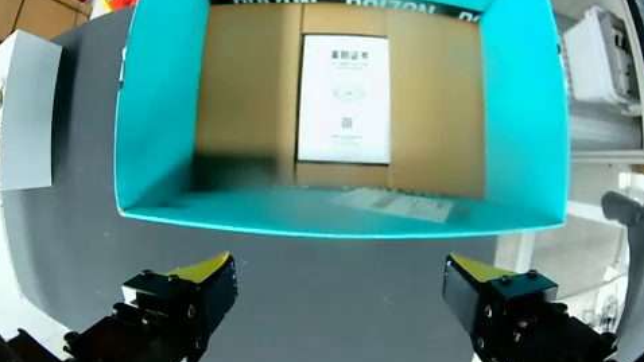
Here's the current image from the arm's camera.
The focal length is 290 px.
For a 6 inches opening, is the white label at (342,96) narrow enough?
Yes.
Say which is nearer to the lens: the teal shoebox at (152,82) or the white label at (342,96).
The teal shoebox is the nearer one.
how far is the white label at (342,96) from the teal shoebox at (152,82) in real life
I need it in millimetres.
Around 222 millimetres.
